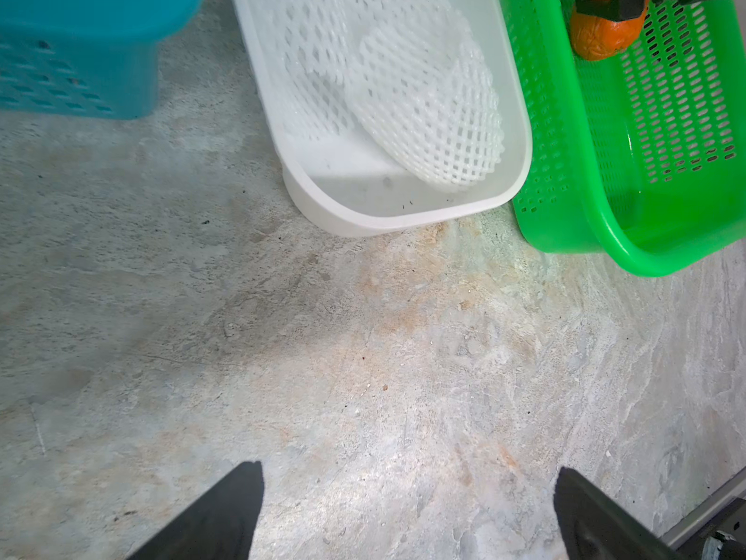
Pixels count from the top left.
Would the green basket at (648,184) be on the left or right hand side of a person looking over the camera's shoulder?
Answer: right
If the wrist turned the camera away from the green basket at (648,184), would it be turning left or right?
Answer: left
